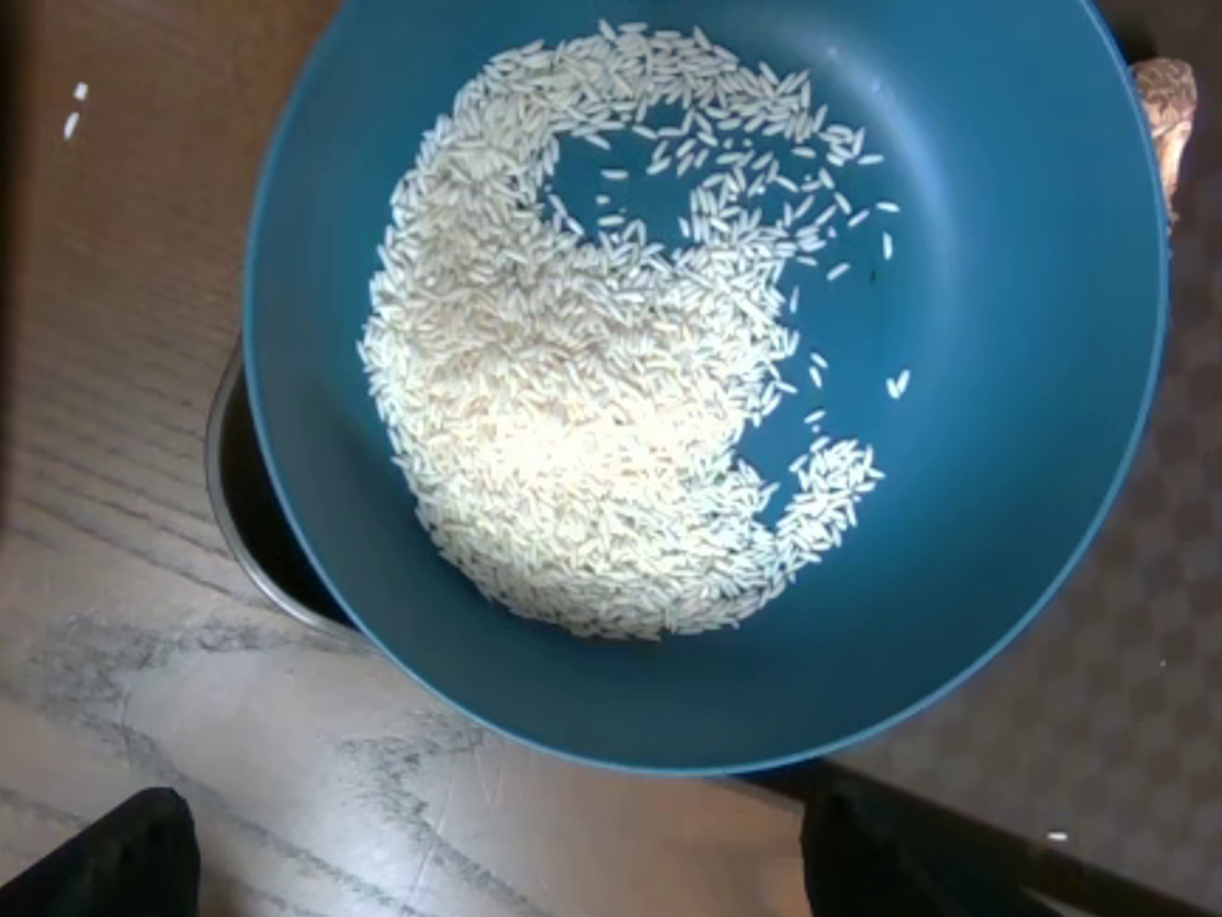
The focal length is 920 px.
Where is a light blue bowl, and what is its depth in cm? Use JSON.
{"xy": [1014, 306], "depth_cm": 22.7}
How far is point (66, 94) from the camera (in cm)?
21.8
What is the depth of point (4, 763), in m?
0.253
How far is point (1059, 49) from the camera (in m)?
0.194
